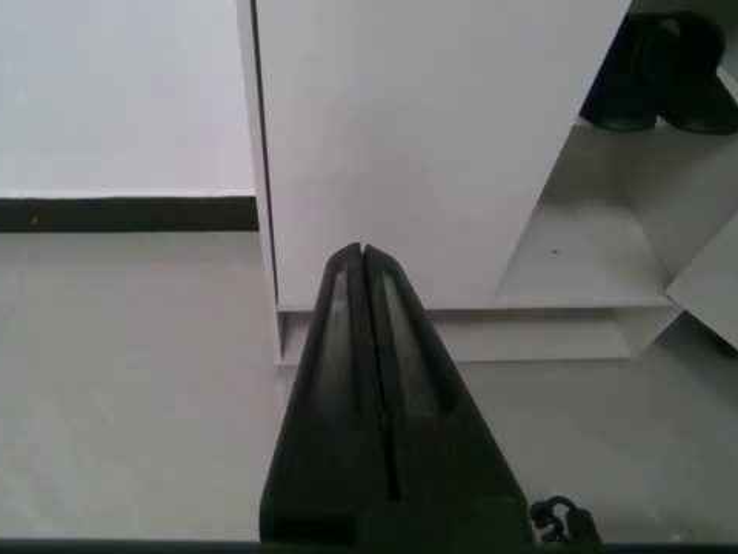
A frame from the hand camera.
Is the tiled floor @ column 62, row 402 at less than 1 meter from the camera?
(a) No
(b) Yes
b
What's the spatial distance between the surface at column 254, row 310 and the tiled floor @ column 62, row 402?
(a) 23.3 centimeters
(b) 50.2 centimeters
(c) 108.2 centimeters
a
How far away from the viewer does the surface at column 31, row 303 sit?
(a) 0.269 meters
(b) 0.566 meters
b
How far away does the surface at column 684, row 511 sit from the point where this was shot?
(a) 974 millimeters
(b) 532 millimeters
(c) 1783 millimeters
b
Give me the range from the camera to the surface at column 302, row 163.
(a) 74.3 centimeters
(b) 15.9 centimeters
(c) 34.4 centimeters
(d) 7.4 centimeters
c
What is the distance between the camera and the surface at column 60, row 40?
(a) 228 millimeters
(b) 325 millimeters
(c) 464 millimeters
c
